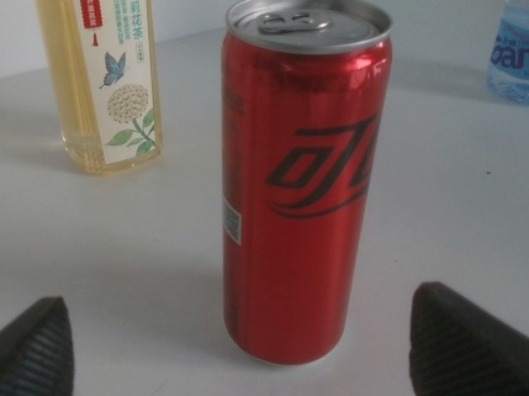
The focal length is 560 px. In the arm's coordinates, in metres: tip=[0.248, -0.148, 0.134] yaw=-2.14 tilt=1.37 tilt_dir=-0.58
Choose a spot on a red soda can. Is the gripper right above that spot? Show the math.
Red soda can: pixel (306, 42)
Where the gripper would land: below the picture
Gap right in the picture ≈ 0.020 m
Gap up in the picture ≈ 0.079 m
Picture right, in the arm's axes = (cos(yaw), sin(yaw)) = (cos(-2.14), sin(-2.14)) = (-0.539, -0.842)
Picture up, in the arm's axes = (-sin(yaw), cos(yaw)) = (0.842, -0.539)
Move = gap right × picture right + gap up × picture up = 0.020 × (-0.539, -0.842) + 0.079 × (0.842, -0.539) = (0.056, -0.059) m
New position = tip + move = (0.248, -0.148) + (0.056, -0.059) = (0.304, -0.207) m
Length of the move = √(0.056² + (-0.059)²) = 0.081 m
Lined up (within 0.02 m)? 0.081 ≥ 0.02, so no
